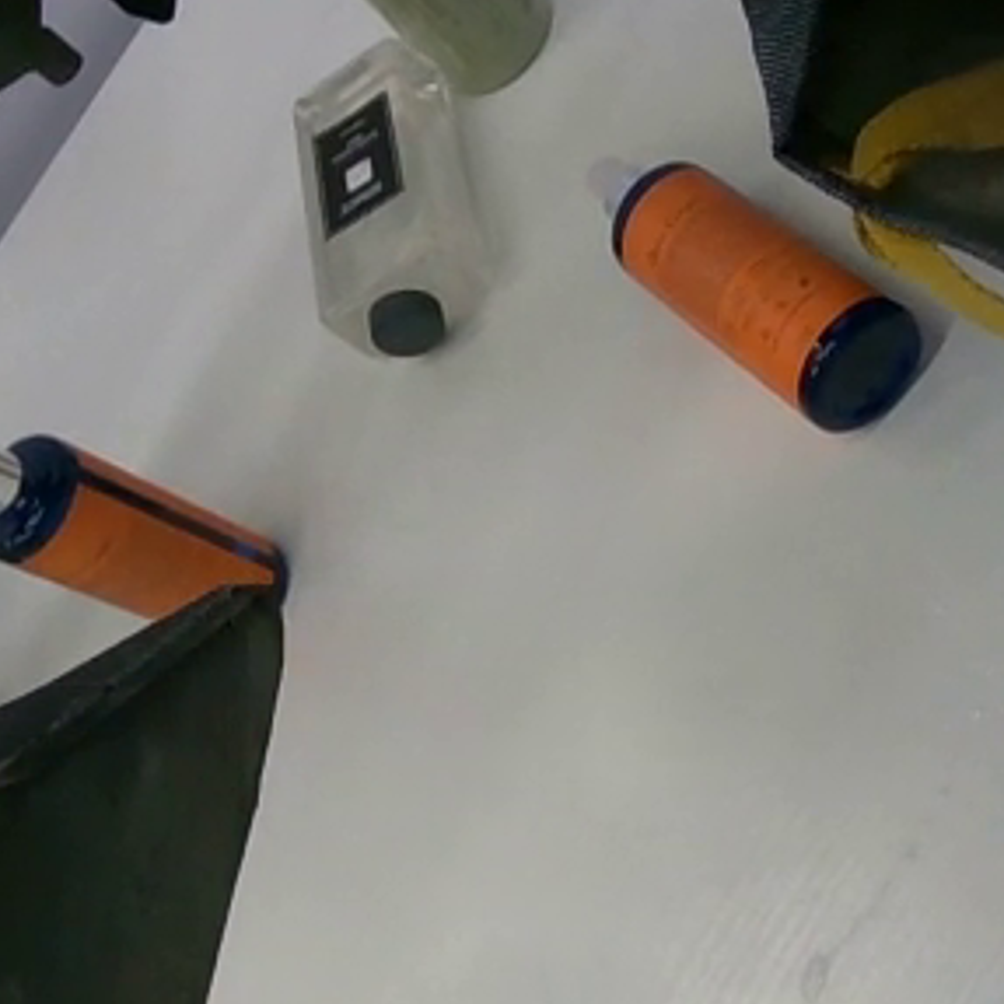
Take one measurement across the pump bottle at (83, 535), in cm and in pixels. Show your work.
Actual size ≈ 5.3 cm
Edges: (64, 585), (112, 465)
Size in pixels = √((112 − 64)² + (585 − 465)²) = 129 px
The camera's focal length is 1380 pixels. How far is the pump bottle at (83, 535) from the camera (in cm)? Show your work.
Distance = focal length × actual size / size in pixels = 1380 × 5.3 / 129 = 56.7 cm
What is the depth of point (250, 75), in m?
0.855
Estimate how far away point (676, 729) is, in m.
0.520
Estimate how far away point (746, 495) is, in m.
0.548
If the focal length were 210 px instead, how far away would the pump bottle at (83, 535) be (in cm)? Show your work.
Distance = focal length × actual size / size in pixels = 210 × 5.3 / 129 = 8.6 cm
